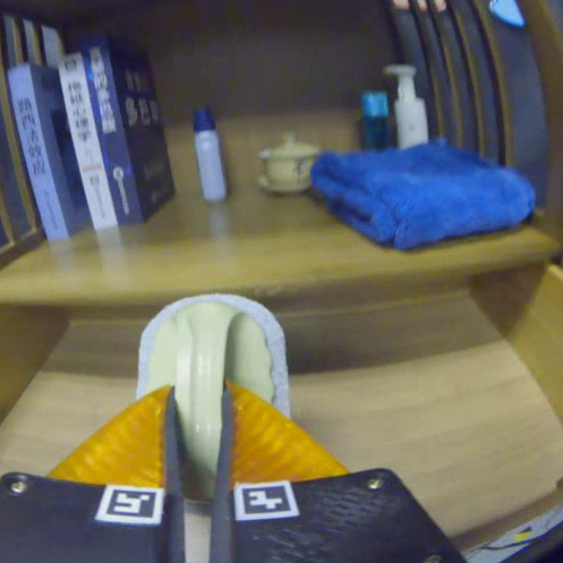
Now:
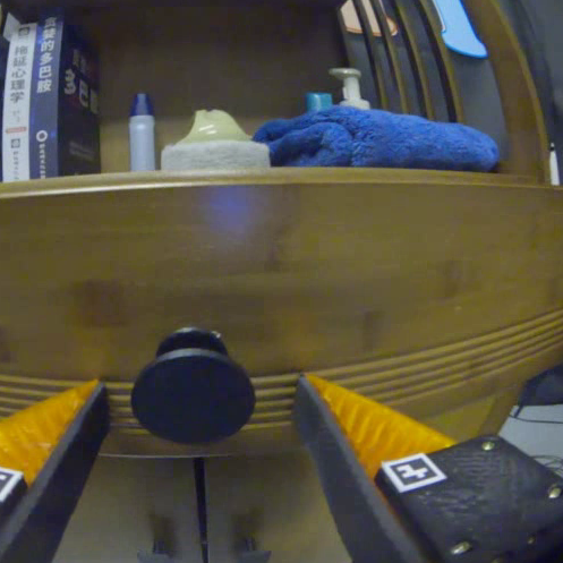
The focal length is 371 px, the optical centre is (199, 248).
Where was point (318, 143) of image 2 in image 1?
[369, 218]
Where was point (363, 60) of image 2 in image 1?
[414, 41]
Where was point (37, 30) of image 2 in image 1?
[84, 62]
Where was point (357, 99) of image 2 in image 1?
[411, 98]
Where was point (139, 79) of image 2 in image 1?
[194, 79]
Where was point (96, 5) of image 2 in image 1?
[132, 3]
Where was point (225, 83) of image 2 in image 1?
[279, 75]
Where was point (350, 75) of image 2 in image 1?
[404, 73]
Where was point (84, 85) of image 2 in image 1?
[143, 102]
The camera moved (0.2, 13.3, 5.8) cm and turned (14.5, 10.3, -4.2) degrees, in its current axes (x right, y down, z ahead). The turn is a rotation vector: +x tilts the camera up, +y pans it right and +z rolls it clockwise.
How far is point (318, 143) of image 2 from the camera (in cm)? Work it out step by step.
Match in image 1: (369, 218)
Lens distortion: too large to triangulate
Depth ~ 23.7 cm
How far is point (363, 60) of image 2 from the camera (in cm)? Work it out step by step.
Match in image 1: (414, 41)
Lens distortion: too large to triangulate
Depth ~ 46.5 cm
